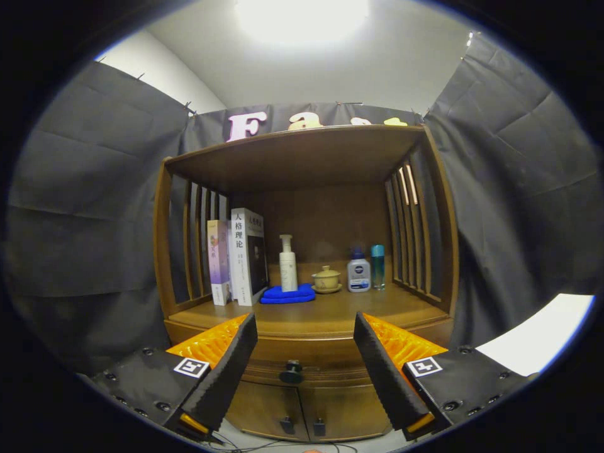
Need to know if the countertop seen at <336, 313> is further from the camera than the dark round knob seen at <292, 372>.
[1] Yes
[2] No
[1]
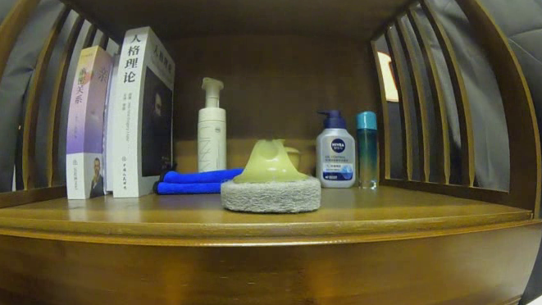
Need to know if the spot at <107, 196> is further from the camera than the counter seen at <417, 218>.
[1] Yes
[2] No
[1]
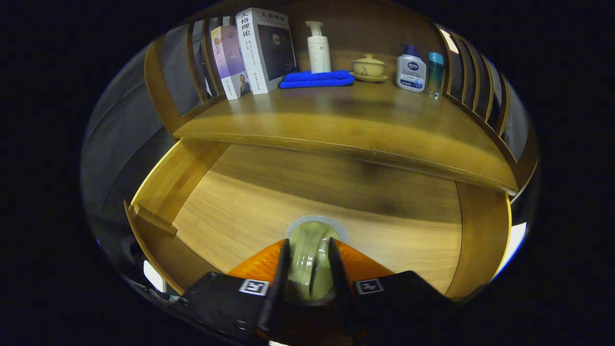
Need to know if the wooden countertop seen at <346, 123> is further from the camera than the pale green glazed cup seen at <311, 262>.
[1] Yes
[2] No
[1]
